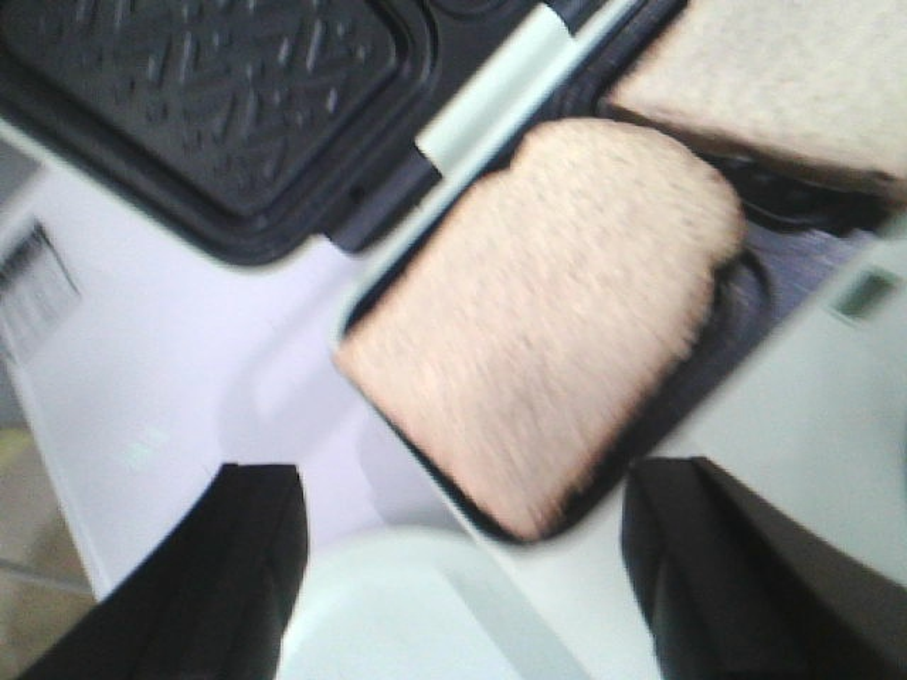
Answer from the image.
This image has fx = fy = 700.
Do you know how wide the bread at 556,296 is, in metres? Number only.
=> 0.132
